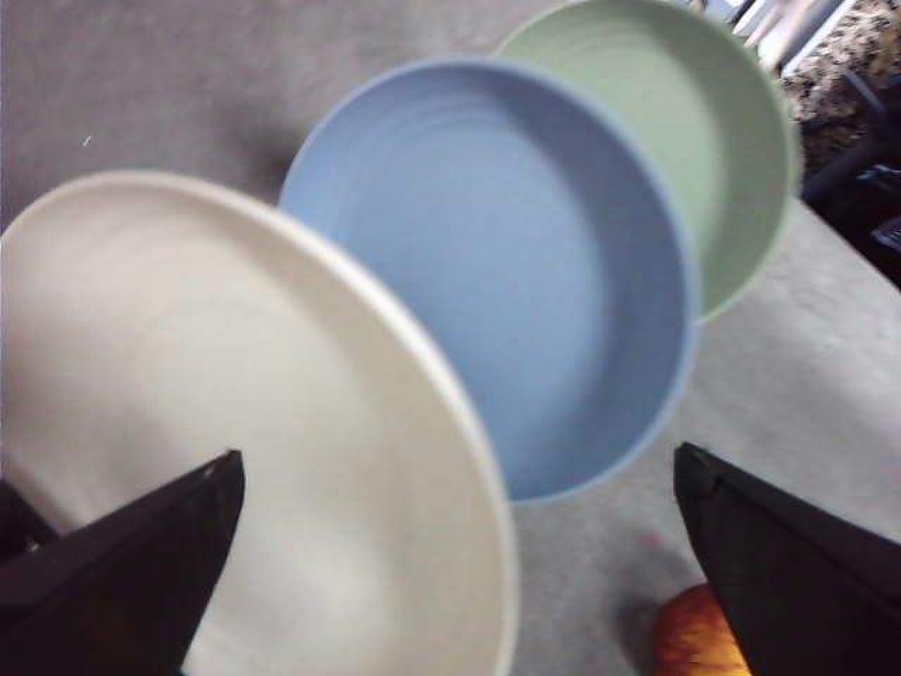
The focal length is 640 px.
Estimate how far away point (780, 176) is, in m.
0.342
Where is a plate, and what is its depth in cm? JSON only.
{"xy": [508, 211], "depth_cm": 28.7}
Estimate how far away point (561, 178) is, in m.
0.271
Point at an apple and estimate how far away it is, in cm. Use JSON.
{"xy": [696, 644], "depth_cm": 30.6}
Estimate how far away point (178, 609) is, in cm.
10.4
